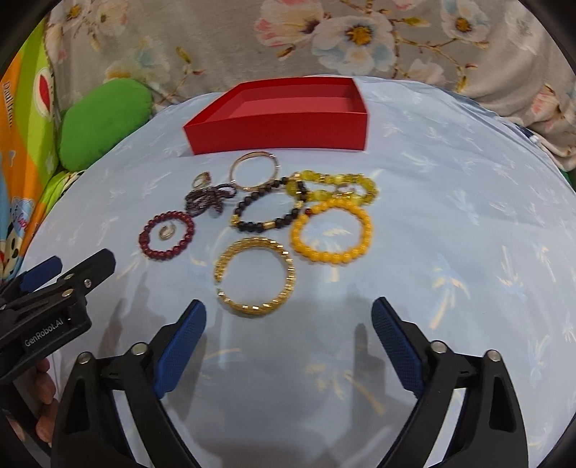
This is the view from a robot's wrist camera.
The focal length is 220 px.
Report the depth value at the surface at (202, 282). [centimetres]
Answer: About 15.5 cm.
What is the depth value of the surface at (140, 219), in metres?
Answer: About 0.209 m.
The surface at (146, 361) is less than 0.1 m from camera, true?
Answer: Yep.
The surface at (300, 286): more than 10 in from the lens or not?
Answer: Nope.
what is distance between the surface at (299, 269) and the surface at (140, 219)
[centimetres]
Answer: About 18.7 cm.
